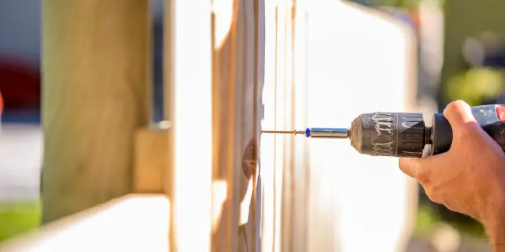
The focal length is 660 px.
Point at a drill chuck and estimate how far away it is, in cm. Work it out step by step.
Pixel: (389, 134)
Edge pixels: (350, 133), (430, 135)
Span in the image = √((430 − 350)² + (135 − 133)²) = 80 px
True span ≈ 7.5 cm
Distance = focal length × true span ÷ span in the image = 660 × 7.5 ÷ 80 = 61.9 cm
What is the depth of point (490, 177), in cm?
55.9
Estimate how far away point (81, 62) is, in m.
0.62
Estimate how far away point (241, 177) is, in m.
0.63
